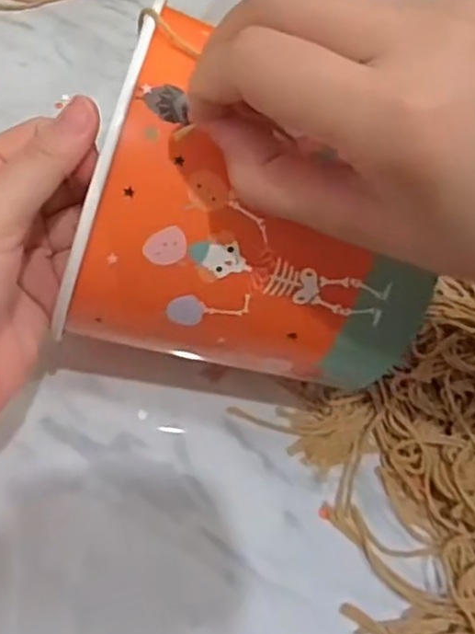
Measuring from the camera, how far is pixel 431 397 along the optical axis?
1.180 feet

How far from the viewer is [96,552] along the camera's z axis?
13.03 inches

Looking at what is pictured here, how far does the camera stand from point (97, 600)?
0.326 meters

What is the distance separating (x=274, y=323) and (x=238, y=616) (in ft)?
0.468

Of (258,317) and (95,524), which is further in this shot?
(95,524)

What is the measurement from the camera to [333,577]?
34.9cm

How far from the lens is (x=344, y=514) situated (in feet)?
1.176

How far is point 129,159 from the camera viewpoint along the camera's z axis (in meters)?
0.233

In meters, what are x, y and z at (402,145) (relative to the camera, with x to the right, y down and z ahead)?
(0.040, -0.042, 0.167)

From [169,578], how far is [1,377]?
139 millimetres

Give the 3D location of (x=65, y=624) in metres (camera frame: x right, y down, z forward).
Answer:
(-0.078, 0.132, 0.320)

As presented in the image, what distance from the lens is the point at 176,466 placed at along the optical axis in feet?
1.141

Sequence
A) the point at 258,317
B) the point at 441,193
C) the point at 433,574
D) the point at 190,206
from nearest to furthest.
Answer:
the point at 441,193
the point at 190,206
the point at 258,317
the point at 433,574

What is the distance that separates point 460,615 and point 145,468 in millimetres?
150

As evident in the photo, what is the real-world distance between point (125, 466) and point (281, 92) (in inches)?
8.80

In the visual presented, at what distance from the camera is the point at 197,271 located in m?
0.254

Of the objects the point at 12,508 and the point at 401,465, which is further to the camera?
the point at 401,465

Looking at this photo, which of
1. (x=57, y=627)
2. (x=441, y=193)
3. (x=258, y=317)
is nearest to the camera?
(x=441, y=193)

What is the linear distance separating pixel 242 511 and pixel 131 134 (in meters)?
0.197

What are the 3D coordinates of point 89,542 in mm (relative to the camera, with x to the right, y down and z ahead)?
(-70, 101, 332)

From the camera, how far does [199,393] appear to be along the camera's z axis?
36.1cm

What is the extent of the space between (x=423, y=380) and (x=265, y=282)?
13.2 cm

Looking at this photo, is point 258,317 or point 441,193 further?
point 258,317
